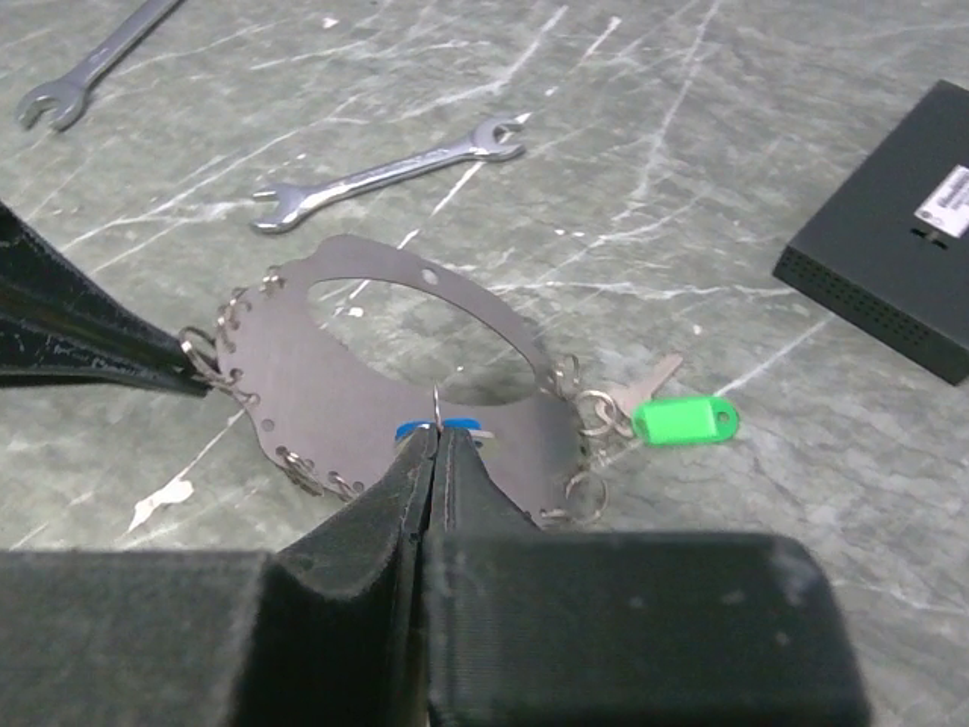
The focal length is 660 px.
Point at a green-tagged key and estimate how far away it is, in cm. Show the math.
Pixel: (695, 420)
Edge pixels: (633, 423), (738, 418)
Span in pixels = √((738 − 633)² + (423 − 418)²) = 105 px
Physical span ≈ 4.9 cm
Distance = focal length × physical span / span in pixels = 660 × 4.9 / 105 = 30.8 cm
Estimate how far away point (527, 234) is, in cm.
37.2
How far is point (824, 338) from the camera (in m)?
0.33
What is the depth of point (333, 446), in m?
0.22
